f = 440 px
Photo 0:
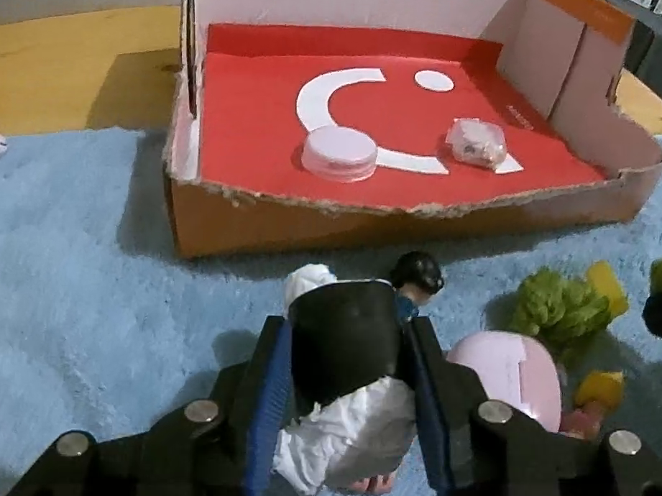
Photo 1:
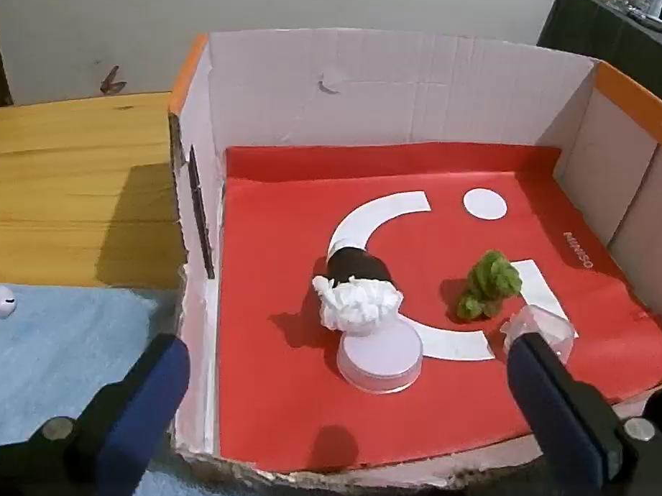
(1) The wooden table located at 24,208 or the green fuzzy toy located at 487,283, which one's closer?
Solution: The green fuzzy toy, by the look of it.
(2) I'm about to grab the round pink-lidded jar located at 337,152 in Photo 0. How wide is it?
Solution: It measures about 3.9 centimeters.
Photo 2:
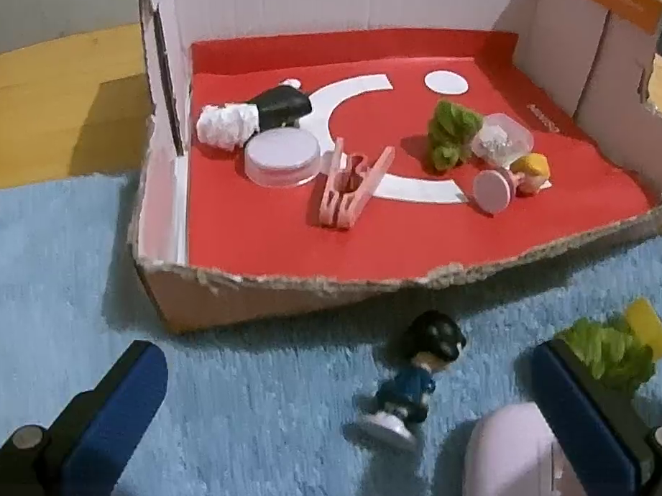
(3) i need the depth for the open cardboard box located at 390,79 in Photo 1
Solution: Somewhere near 27.7 centimeters.
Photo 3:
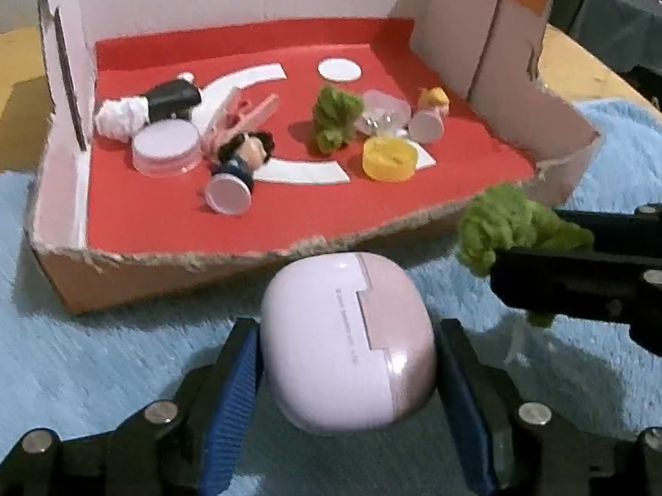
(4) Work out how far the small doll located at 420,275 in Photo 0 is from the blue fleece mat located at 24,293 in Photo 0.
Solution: ~17.2 centimeters
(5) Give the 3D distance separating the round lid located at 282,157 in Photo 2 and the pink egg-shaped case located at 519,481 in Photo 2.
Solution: Somewhere around 17.6 centimeters.
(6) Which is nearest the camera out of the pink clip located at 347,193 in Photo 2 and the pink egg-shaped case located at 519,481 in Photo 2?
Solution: Closer: the pink egg-shaped case
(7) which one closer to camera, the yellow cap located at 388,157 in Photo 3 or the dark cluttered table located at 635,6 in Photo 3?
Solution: The yellow cap is nearer the lens.
